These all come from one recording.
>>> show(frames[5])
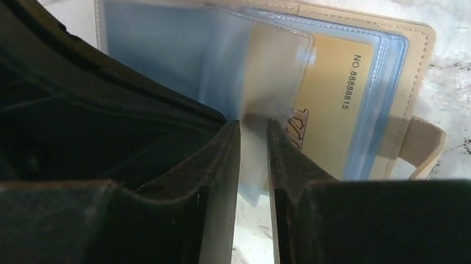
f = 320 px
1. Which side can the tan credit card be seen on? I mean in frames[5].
Right
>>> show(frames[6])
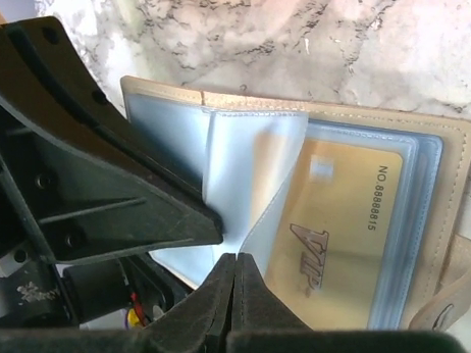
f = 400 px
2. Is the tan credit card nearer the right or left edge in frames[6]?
Right
